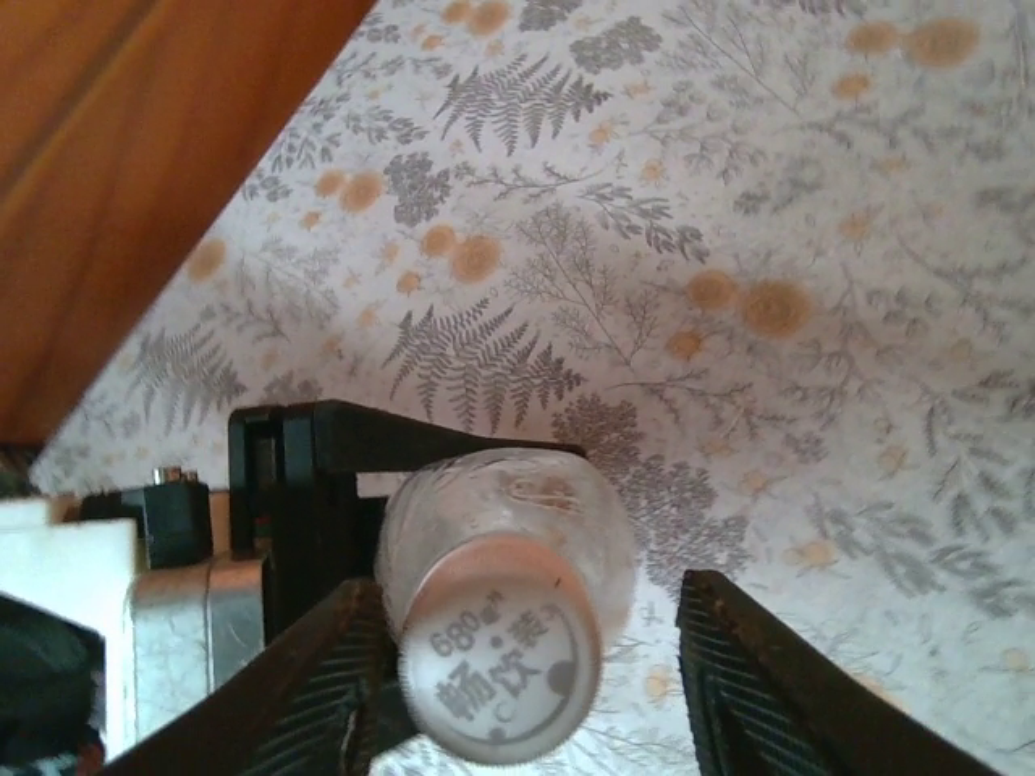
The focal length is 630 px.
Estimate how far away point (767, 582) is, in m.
0.323
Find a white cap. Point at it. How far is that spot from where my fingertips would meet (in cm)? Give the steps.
Where the fingertips would meet: pixel (533, 604), depth ≈ 9.6 cm
White cap: pixel (502, 647), depth ≈ 8.6 cm
Forward = object depth − fingertip depth = 8.6 − 9.6 = -1.0 cm
Right of the fingertips ≈ -0.4 cm
Down from the fingertips ≈ 0.3 cm
Distance = √(forward² + right² + down²) = √((-1.0)² + (-0.4)² + 0.3²) = 1.1 cm
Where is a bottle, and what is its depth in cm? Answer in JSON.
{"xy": [505, 569], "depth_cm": 8.8}
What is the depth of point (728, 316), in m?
0.381
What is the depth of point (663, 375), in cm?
38.3
